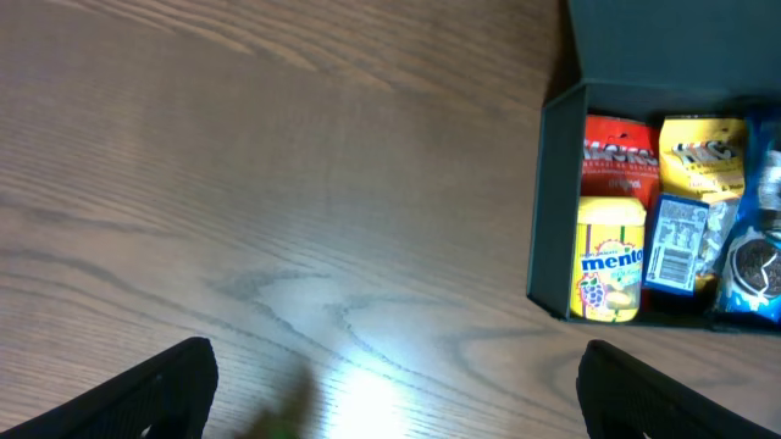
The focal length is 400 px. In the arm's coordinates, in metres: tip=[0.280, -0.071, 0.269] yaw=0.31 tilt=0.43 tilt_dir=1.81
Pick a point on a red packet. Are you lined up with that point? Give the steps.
Red packet: at (622, 140)
Going straight down, the gripper lands at: (382, 247)
Offset right in the picture ≈ 0.209 m
Offset up in the picture ≈ 0.098 m
Picture right, in the arm's axes = (cos(yaw), sin(yaw)) = (cos(0.31), sin(0.31)) = (0.952, 0.305)
Picture up, in the arm's axes = (-sin(yaw), cos(yaw)) = (-0.305, 0.952)
Move = offset right * picture right + offset up * picture up = 0.209 * (0.952, 0.305) + 0.098 * (-0.305, 0.952) = (0.169, 0.157) m
Goal = tip + move = (0.280, -0.071) + (0.169, 0.157) = (0.449, 0.086) m
Distance to move = sqrt(0.169^2 + 0.157^2) = 0.231 m
Lined up (within 0.02 m)? 0.231 >= 0.02, so no
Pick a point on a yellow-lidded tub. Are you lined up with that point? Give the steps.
Yellow-lidded tub: at (611, 215)
Going straight down, the gripper lands at: (382, 247)
Offset right in the picture ≈ 0.166 m
Offset up in the picture ≈ 0.034 m
Picture right, in the arm's axes = (cos(yaw), sin(yaw)) = (cos(0.31), sin(0.31)) = (0.952, 0.305)
Picture up, in the arm's axes = (-sin(yaw), cos(yaw)) = (-0.305, 0.952)
Move = offset right * picture right + offset up * picture up = 0.166 * (0.952, 0.305) + 0.034 * (-0.305, 0.952) = (0.148, 0.083) m
Goal = tip + move = (0.280, -0.071) + (0.148, 0.083) = (0.428, 0.012) m
Distance to move = sqrt(0.148^2 + 0.083^2) = 0.170 m
Lined up (within 0.02 m)? 0.170 >= 0.02, so no
